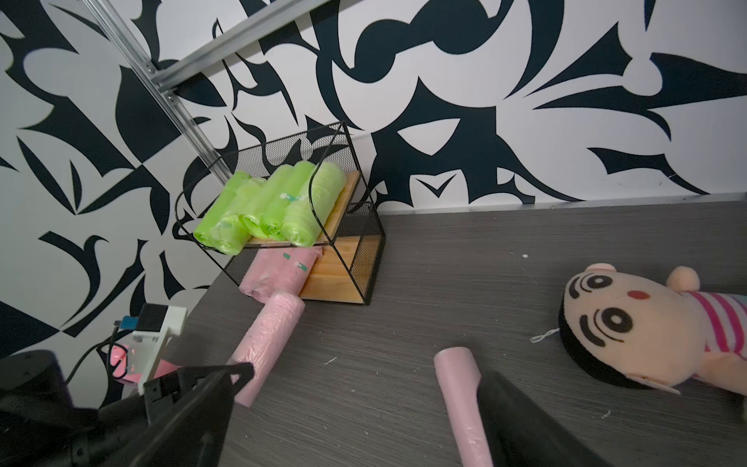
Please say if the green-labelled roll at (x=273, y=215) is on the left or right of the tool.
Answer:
left
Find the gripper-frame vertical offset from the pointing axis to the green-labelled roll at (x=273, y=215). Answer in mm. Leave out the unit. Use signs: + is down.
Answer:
+57
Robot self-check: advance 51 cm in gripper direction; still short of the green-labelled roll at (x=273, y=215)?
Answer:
Nope
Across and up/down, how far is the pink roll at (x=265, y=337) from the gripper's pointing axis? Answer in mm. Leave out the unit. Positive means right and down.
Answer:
[-129, +186]
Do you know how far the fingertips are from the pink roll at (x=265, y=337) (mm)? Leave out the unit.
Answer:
299
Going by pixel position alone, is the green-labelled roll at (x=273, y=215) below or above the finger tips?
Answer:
Above
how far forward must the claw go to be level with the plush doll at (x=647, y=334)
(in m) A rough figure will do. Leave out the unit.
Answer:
0.11
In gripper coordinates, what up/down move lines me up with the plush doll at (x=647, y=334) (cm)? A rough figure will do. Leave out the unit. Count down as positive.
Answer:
+9
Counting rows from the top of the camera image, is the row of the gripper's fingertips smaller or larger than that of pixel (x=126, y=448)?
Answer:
Smaller
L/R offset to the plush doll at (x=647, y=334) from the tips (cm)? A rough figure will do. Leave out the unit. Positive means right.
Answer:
+26
